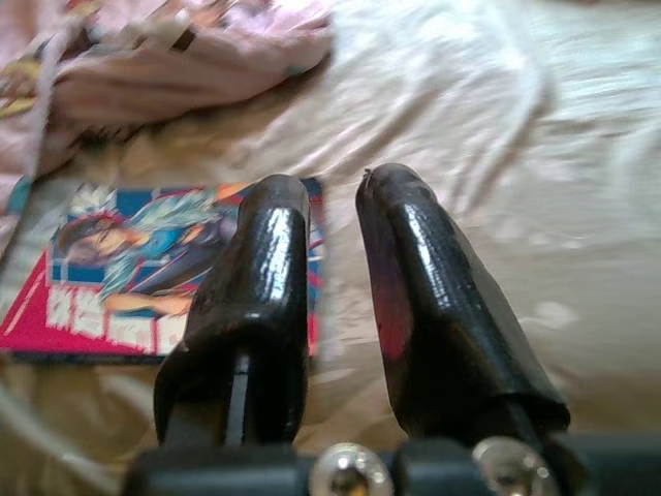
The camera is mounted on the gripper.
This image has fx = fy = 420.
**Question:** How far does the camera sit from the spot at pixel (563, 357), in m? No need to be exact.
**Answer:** The spot at pixel (563, 357) sits 0.26 m from the camera.

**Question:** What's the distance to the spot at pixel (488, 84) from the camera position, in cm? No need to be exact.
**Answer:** From the viewpoint of this photo, the spot at pixel (488, 84) is 46 cm away.

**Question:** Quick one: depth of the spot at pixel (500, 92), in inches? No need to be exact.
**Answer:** The spot at pixel (500, 92) has a depth from the camera of 18 in.

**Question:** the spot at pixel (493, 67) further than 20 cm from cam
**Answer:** yes

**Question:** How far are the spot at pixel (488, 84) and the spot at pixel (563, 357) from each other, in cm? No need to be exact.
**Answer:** The 3D distance between the spot at pixel (488, 84) and the spot at pixel (563, 357) comes to 33 cm.

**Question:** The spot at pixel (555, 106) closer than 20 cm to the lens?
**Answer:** no

